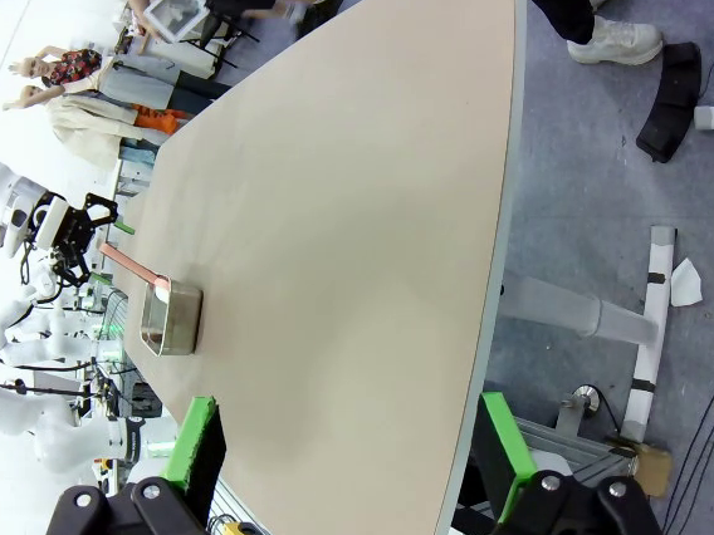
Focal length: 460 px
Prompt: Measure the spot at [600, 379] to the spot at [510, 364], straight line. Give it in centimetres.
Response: It comes to 27.5 centimetres.

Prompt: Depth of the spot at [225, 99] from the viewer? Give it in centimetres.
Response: The spot at [225, 99] sits about 78.5 centimetres away.

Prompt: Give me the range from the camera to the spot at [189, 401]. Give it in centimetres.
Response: Looks like 66.8 centimetres.

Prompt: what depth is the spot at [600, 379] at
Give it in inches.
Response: Estimated at 38.8 inches.

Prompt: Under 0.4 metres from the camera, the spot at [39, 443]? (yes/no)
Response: no

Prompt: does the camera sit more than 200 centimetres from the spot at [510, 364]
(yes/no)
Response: no

